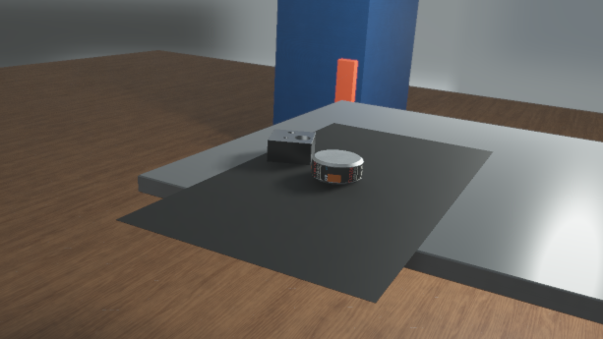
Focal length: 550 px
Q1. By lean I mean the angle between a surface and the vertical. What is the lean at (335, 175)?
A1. About 0°

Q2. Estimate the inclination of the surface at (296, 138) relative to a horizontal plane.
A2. About 4°

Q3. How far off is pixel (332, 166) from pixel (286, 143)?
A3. About 13 cm

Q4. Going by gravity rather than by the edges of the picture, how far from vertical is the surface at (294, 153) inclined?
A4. About 0°

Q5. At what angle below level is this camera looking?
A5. About 19°

